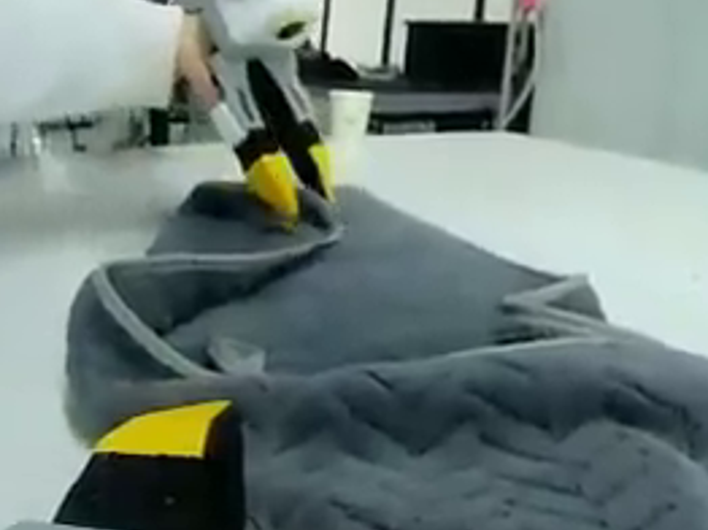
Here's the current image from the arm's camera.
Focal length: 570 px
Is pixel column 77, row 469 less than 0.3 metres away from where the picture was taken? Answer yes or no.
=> Yes
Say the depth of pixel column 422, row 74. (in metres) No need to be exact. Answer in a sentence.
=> Looking through the camera, pixel column 422, row 74 is about 4.16 metres away.
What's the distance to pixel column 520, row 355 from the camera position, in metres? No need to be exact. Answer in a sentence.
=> From the viewpoint of this photo, pixel column 520, row 355 is 0.20 metres away.
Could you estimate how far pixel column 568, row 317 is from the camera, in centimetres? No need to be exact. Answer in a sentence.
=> Pixel column 568, row 317 has a depth from the camera of 23 centimetres.
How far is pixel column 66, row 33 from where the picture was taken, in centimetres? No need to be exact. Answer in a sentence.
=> Pixel column 66, row 33 sits 37 centimetres from the camera.
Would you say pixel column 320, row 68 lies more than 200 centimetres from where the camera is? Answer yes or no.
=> Yes
